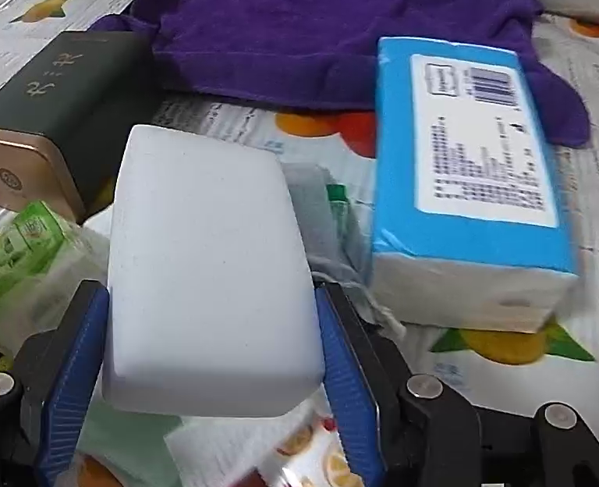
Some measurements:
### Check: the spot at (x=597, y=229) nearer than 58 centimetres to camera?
yes

